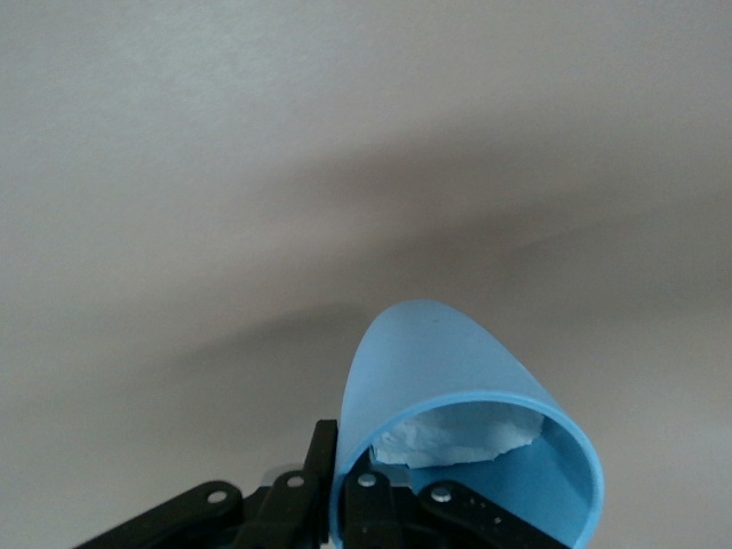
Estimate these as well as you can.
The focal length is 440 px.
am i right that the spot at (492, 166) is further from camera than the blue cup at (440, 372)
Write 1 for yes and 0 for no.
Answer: 1
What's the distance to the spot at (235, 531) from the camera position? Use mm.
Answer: 107
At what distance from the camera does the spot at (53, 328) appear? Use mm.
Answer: 268
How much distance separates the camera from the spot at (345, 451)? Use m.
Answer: 0.124
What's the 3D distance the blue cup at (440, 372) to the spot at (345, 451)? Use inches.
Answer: 1.4
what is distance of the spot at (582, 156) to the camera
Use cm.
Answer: 25.3
